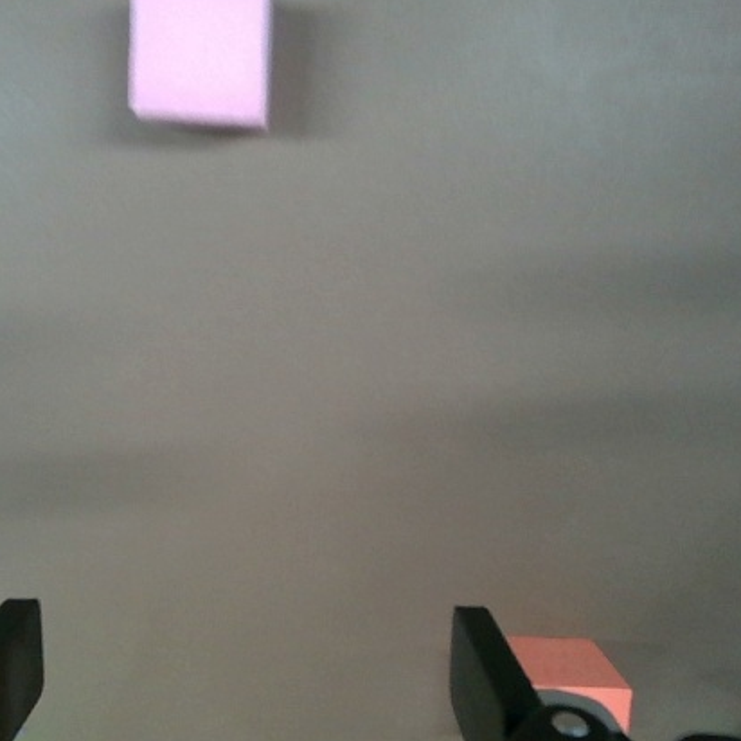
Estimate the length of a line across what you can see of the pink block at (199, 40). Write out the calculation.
Real size ≈ 6.2 cm
Edge pixels: (130, 39), (270, 43)
Size in pixels = √((270 − 130)² + (43 − 39)²) = 140 px
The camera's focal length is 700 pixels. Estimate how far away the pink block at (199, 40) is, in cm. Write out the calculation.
Depth = focal length × real size ÷ size in pixels = 700 × 6.2 ÷ 140 = 31.0 cm
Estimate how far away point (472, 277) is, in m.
0.39
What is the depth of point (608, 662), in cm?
43.0
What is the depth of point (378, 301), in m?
0.39
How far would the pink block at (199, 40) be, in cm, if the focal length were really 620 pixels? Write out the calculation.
Depth = focal length × real size ÷ size in pixels = 620 × 6.2 ÷ 140 = 27.5 cm
